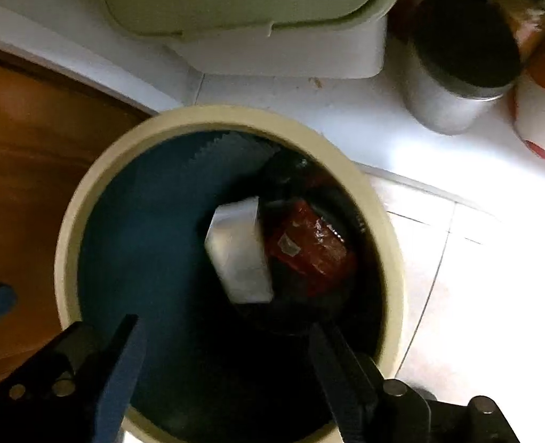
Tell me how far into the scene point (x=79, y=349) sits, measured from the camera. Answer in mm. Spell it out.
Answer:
Eighty-six millimetres
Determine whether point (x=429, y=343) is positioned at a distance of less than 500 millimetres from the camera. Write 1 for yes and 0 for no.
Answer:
1
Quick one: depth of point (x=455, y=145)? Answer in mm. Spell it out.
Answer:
Two hundred ninety-seven millimetres
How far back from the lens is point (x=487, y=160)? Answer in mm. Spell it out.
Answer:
Two hundred eighty-eight millimetres
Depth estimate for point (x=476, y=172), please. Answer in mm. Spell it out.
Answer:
Three hundred millimetres
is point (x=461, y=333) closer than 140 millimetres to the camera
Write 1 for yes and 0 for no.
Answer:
0
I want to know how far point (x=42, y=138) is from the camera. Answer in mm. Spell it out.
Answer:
Two hundred nineteen millimetres
